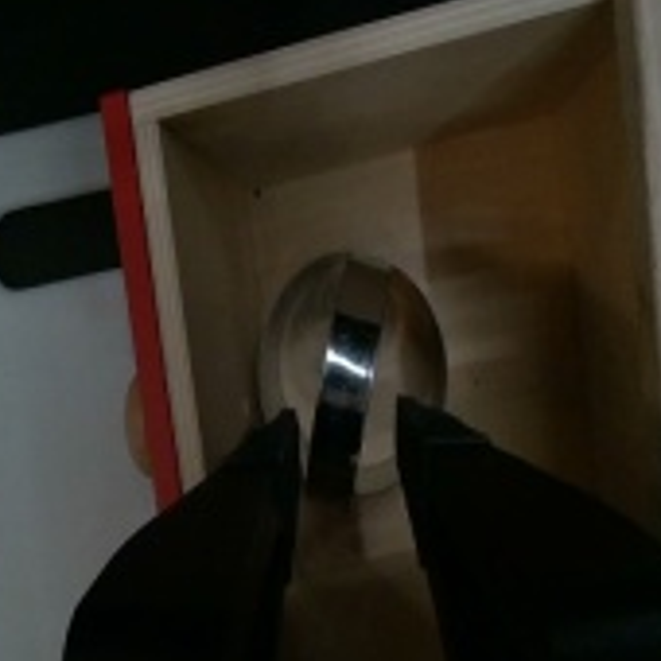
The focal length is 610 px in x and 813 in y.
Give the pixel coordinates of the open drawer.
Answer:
(511, 235)

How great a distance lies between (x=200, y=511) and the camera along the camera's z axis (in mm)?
94

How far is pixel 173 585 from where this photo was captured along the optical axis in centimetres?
7.6

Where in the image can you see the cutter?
[344, 351]

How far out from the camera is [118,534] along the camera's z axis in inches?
9.07

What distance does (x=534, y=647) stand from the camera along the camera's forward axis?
2.94 inches
